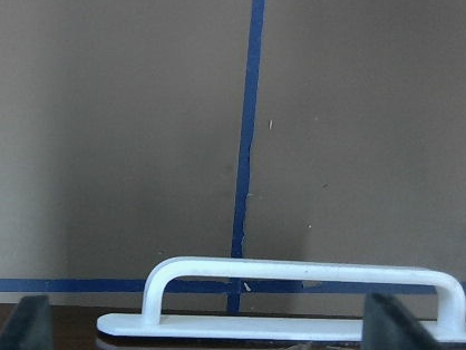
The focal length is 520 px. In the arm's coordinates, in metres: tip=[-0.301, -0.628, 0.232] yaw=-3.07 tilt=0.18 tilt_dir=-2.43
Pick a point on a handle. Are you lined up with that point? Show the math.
Handle: at (221, 268)
Where the gripper would land: (148, 193)
Offset right in the picture ≈ 0.023 m
Offset up in the picture ≈ -0.016 m
Picture right, in the arm's axes = (cos(yaw), sin(yaw)) = (cos(-3.07), sin(-3.07)) = (-0.997, -0.072)
Picture up, in the arm's axes = (-sin(yaw), cos(yaw)) = (0.072, -0.997)
Move = offset right * picture right + offset up * picture up = 0.023 * (-0.997, -0.072) + (-0.016) * (0.072, -0.997) = (-0.024, 0.014) m
Target = tip + move = (-0.301, -0.628) + (-0.024, 0.014) = (-0.325, -0.614) m
Distance to move = sqrt((-0.024)^2 + 0.014^2) = 0.028 m
Lined up (within 0.02 m)? 0.028 >= 0.02, so no
